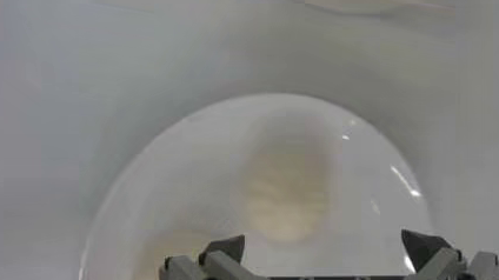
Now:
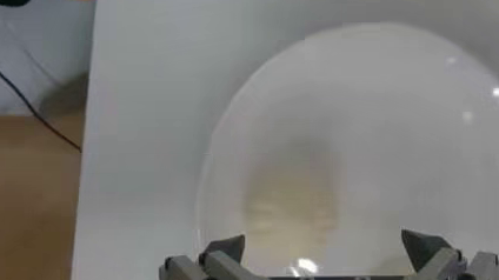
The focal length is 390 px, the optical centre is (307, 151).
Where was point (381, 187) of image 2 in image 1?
[283, 253]
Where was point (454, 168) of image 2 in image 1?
[356, 234]
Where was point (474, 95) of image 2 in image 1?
[375, 164]
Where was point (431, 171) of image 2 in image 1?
[333, 236]
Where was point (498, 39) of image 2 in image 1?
[401, 109]
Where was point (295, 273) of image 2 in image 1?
out of view
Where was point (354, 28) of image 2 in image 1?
[258, 97]
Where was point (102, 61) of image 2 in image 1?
out of view
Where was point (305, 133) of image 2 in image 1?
[205, 199]
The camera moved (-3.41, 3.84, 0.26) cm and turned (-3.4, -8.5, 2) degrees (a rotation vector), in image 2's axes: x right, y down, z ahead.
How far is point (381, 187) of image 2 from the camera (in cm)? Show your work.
Match in image 1: (283, 253)
Lens distortion: small
Without the rotation = (283, 253) rotated by (3.4, 8.5, -2) degrees = (344, 229)
Shift in y = 229 - 187 = 42 px
Pixels from centre = 229 - 151 = 78 px
Depth = (focal length * move down - pixels from centre * move ahead) / shift = (390 * 3.84 - 78 * 0.26) / 42 = (1497.6 - 20.28) / 42 = 1477.32 / 42 = 35.2 cm
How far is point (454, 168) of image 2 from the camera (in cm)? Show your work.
Match in image 1: (356, 234)
Lens distortion: small
Without the rotation = (356, 234) rotated by (3.4, 8.5, -2) degrees = (418, 209)
Shift in y = 209 - 168 = 41 px
Pixels from centre = 209 - 151 = 58 px
Depth = (focal length * move down - pixels from centre * move ahead) / shift = (390 * 3.84 - 58 * 0.26) / 41 = (1497.6 - 15.08) / 41 = 1482.52 / 41 = 36.2 cm
